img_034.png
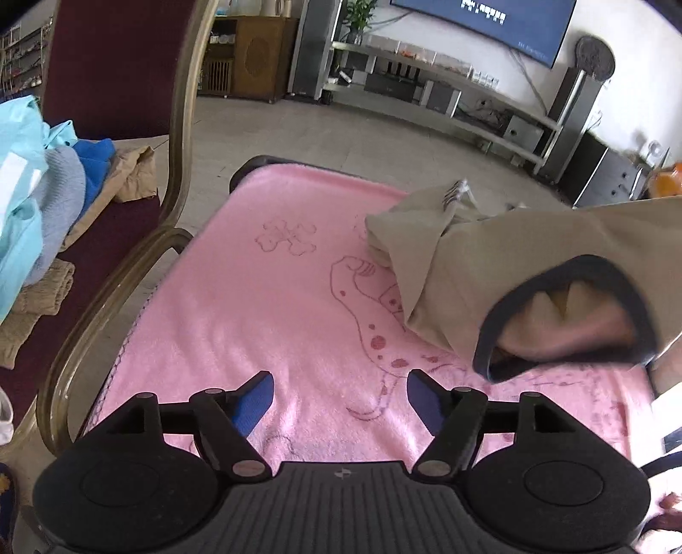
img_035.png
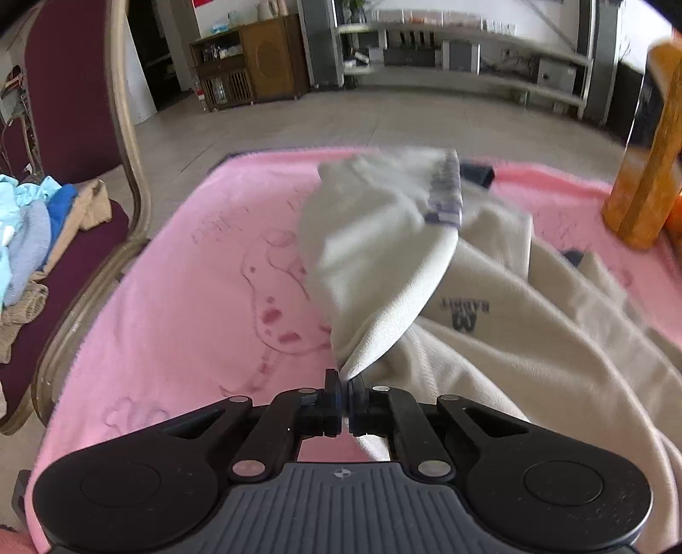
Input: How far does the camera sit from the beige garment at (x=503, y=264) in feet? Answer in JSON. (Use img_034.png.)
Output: {"value_ft": 0.8}
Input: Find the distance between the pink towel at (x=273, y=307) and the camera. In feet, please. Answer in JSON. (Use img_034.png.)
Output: {"value_ft": 0.9}
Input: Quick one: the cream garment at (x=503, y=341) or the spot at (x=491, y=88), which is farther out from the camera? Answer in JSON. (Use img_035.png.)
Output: {"value": "spot at (x=491, y=88)"}
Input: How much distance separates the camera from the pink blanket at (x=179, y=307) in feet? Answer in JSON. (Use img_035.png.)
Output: {"value_ft": 0.9}
